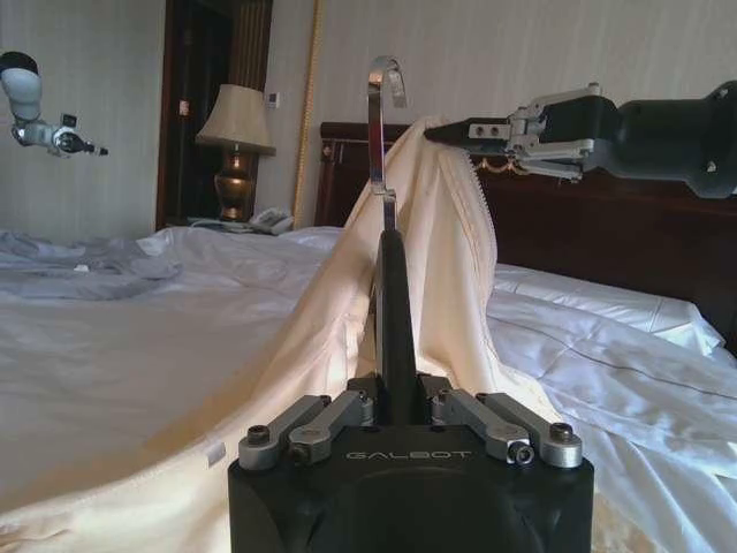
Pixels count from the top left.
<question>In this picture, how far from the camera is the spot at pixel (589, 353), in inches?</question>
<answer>Somewhere near 33.3 inches.</answer>
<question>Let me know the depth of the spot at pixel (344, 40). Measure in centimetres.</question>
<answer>Somewhere near 229.4 centimetres.</answer>
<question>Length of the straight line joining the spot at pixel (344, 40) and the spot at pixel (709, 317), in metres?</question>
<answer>Close to 2.001 metres.</answer>
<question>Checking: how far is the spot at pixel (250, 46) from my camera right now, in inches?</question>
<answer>That's 106.0 inches.</answer>
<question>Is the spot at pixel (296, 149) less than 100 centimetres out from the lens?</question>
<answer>no</answer>
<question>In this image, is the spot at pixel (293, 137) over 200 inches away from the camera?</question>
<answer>no</answer>
